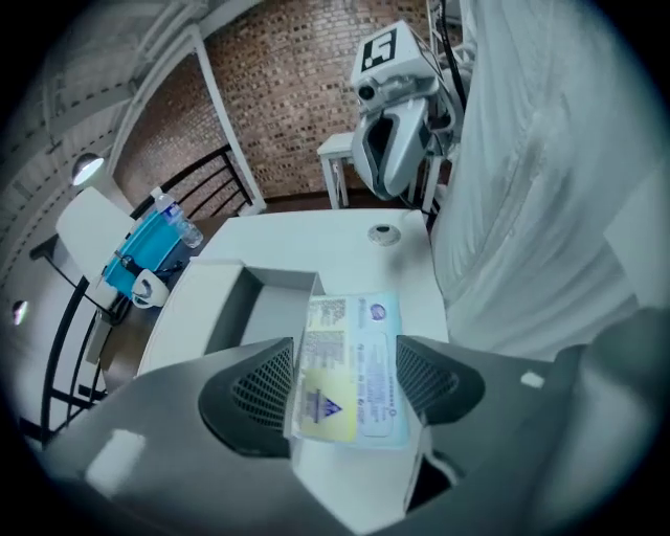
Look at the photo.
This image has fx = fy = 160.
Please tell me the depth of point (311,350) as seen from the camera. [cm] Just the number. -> 11.3
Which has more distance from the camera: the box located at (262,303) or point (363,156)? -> box located at (262,303)
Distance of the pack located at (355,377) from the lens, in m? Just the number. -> 0.094
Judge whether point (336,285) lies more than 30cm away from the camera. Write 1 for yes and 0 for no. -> 0
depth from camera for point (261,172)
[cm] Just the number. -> 173.8
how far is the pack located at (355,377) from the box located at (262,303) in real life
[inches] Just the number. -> 8.2
